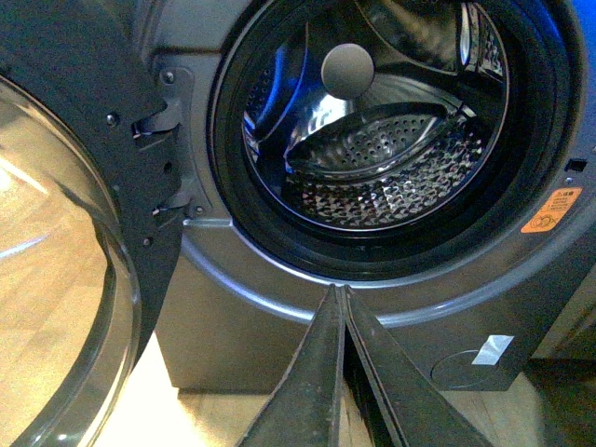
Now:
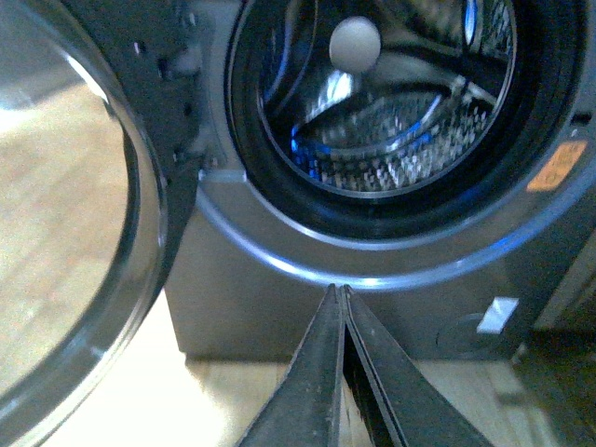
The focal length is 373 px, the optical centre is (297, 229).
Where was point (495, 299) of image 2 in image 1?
[491, 336]
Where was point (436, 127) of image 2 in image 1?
[432, 148]
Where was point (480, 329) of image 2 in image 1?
[475, 363]
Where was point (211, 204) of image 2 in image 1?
[198, 249]
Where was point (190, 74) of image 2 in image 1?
[169, 129]
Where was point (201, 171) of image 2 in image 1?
[185, 220]
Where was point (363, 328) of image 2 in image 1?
on the gripper
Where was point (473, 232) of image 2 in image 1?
[467, 272]
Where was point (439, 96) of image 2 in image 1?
[434, 117]
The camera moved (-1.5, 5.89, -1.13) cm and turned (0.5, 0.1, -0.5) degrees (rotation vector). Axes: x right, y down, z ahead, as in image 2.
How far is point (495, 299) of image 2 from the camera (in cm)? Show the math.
Same point in image 1: (491, 336)
Lens distortion: small
Without the rotation = (491, 336) rotated by (-0.5, -0.1, 0.5) degrees = (490, 341)
Disparity in y = 341 - 299 = 42 px
Pixels from centre = 341 - 229 = 112 px
Depth = (focal length * move down - pixels from centre * move ahead) / disparity = (373 * 5.89 - 112 * (-1.13)) / 42 = (2196.97 - (-126.56)) / 42 = 2323.53 / 42 = 55.3 cm
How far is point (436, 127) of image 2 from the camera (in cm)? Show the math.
Same point in image 1: (432, 148)
Lens distortion: small
Without the rotation = (432, 148) rotated by (-0.5, -0.1, 0.5) degrees = (432, 153)
Disparity in y = 153 - 127 = 26 px
Pixels from centre = 153 - 229 = -76 px
Depth = (focal length * move down - pixels from centre * move ahead) / disparity = (373 * 5.89 - (-76) * (-1.13)) / 26 = (2196.97 - 85.88) / 26 = 2111.09 / 26 = 81.2 cm
